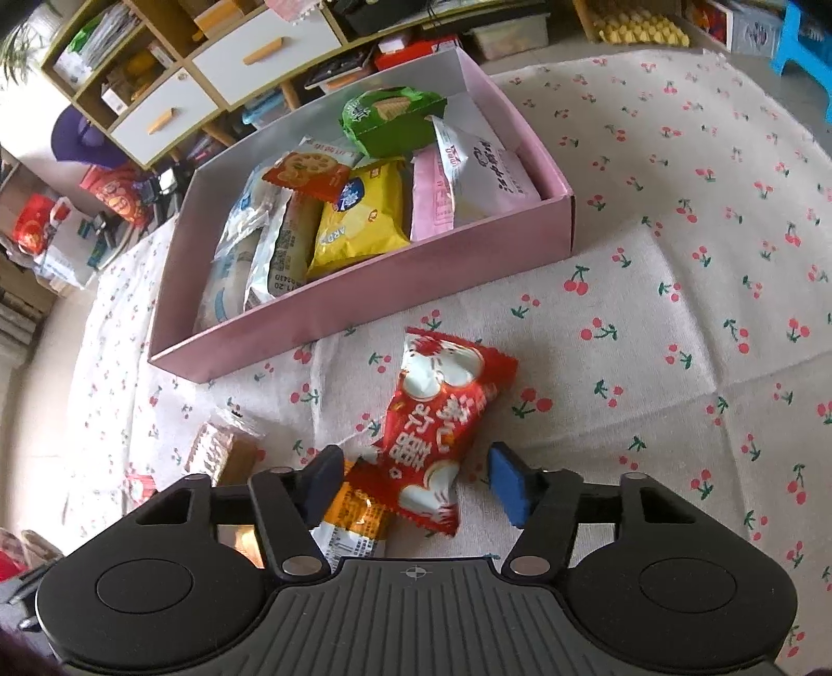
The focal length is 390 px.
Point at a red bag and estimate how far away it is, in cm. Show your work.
Location: (449, 376)
Endpoints: (398, 512), (463, 339)
Size in the image = √((463 − 398)² + (512 − 339)²) = 185 px
True size ≈ 6.7 cm
Depth = focal length × true size / size in the image = 390 × 6.7 / 185 = 14.1 cm
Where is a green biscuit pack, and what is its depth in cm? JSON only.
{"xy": [385, 122], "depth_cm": 18.2}
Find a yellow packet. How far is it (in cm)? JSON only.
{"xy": [359, 229], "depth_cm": 19.6}
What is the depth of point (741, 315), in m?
0.139
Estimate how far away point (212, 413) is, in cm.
22.1
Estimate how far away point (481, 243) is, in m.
0.164
